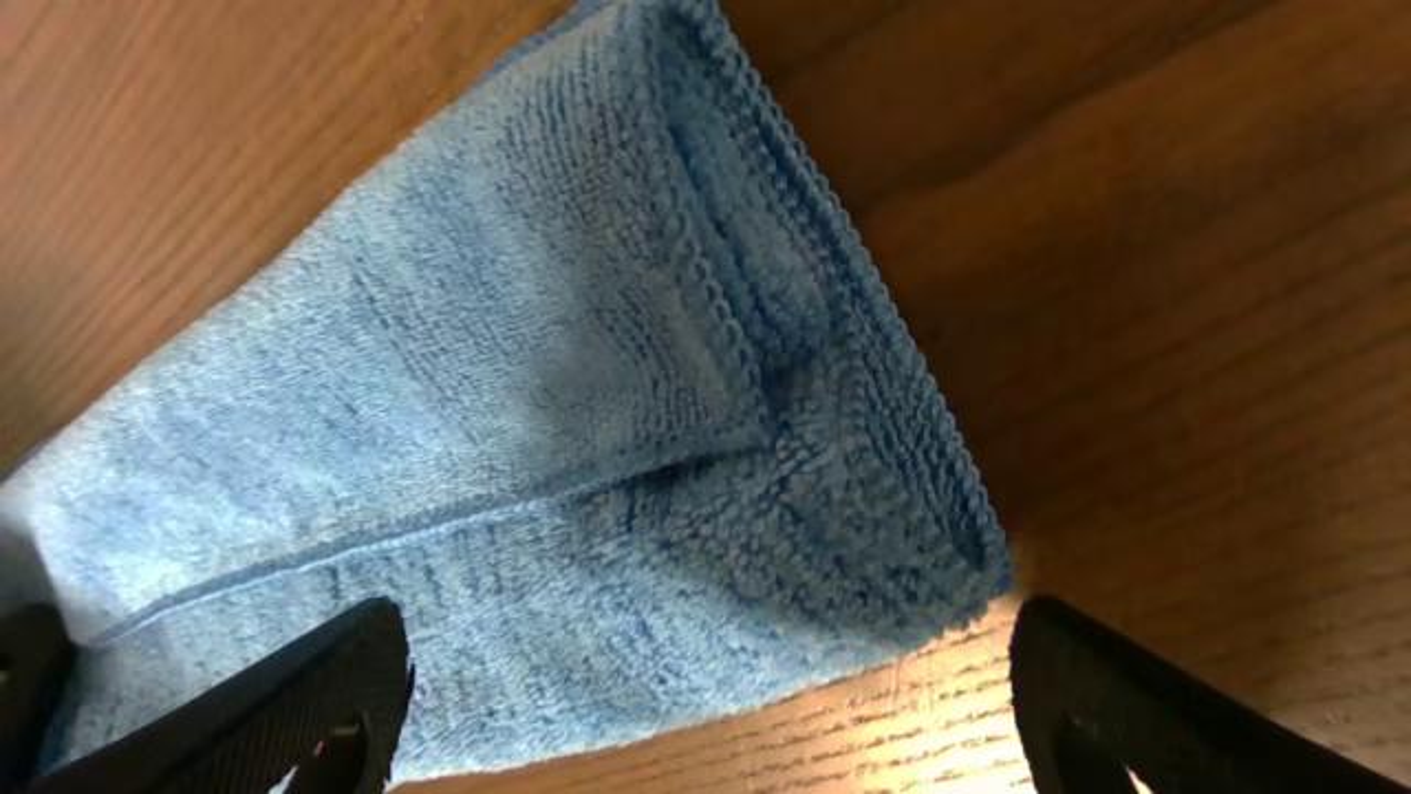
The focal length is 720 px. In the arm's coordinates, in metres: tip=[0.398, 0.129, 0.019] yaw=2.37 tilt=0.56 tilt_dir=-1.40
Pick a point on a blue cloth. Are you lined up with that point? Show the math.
Blue cloth: pixel (556, 415)
Where the gripper would land: (722, 634)
Gap right in the image ~ -0.031 m
Gap up in the image ~ 0.029 m
Image right, in the arm's axes = (cos(yaw), sin(yaw)) = (cos(2.37), sin(2.37)) = (-0.717, 0.697)
Image up, in the arm's axes = (-sin(yaw), cos(yaw)) = (-0.697, -0.717)
Move = gap right * image right + gap up * image up = -0.031 * (-0.717, 0.697) + 0.029 * (-0.697, -0.717) = (0.002, -0.042) m
Target = tip + move = (0.398, 0.129) + (0.002, -0.042) = (0.400, 0.087) m
Distance to move = sqrt(0.002**2 + (-0.042)**2) = 0.042 m
Lined up (within 0.02 m)? 0.042 >= 0.02, so no
